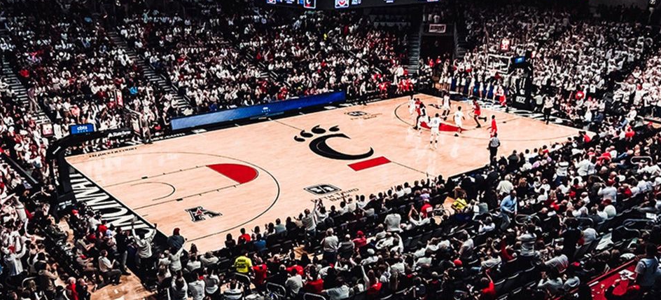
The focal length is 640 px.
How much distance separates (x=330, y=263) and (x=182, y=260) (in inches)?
137

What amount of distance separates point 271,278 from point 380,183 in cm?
1055

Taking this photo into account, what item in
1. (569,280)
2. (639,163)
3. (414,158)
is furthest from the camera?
(414,158)

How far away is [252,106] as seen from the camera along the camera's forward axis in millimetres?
32968

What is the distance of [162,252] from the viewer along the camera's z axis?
622 inches

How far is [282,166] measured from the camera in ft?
83.6

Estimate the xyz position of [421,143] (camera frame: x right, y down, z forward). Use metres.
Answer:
(4.13, -0.30, 29.14)

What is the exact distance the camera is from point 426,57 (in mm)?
45503

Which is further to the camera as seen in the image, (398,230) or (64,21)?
(64,21)

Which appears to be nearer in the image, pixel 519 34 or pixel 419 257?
pixel 419 257

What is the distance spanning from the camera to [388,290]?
42.0ft

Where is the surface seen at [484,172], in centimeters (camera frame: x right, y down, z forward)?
(542, 78, 2282)

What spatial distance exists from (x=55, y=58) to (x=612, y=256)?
28.4 metres

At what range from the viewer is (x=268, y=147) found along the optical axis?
2817 centimetres

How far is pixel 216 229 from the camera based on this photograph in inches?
763

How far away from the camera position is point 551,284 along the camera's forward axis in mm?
11646

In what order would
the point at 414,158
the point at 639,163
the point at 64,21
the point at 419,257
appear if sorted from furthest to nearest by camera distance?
the point at 64,21 > the point at 414,158 > the point at 639,163 > the point at 419,257

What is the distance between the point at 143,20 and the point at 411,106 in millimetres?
17424

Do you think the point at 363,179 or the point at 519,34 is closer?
the point at 363,179

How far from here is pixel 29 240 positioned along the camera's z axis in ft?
49.5

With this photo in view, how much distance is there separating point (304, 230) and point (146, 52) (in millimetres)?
22055

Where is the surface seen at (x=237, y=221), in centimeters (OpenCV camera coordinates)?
(-296, 225, 2005)

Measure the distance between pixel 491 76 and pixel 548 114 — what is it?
665cm
